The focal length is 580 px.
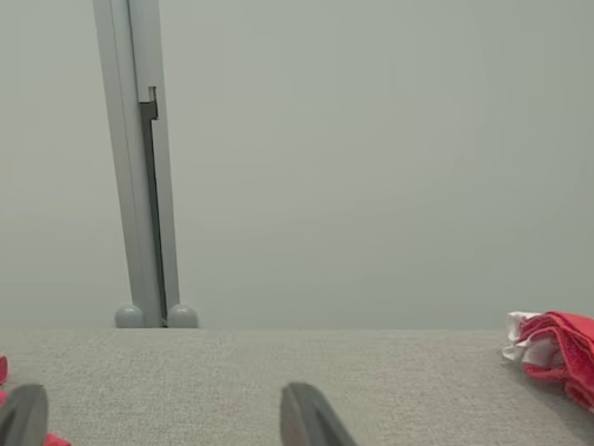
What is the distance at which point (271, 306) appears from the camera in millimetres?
756

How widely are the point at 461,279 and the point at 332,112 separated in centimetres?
24.8

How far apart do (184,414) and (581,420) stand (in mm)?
193

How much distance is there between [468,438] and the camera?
28.3 cm

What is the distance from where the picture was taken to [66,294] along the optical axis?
29.10 inches

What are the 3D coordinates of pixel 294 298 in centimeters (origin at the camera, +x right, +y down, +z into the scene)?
(-0.3, 9.3, 75.3)

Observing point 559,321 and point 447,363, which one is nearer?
point 559,321

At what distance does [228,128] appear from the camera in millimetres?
693

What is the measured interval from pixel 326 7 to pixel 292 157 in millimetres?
149

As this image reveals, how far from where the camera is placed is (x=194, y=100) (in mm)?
682

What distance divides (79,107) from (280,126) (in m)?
0.230

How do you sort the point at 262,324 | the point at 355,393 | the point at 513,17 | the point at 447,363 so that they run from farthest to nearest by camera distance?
1. the point at 262,324
2. the point at 513,17
3. the point at 447,363
4. the point at 355,393

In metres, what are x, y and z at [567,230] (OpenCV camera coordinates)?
(0.289, 0.014, 0.734)

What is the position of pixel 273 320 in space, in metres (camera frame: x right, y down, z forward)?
(-0.029, 0.123, 0.761)

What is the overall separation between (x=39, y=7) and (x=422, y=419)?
0.590 metres

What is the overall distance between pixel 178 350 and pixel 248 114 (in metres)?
0.374

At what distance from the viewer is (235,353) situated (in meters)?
0.371

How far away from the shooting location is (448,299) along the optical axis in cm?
75.6

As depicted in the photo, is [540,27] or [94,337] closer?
[94,337]

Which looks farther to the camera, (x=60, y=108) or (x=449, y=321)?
(x=449, y=321)

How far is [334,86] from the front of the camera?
68.3 centimetres

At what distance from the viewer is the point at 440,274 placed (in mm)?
746

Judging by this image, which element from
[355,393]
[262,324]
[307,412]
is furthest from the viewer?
[262,324]
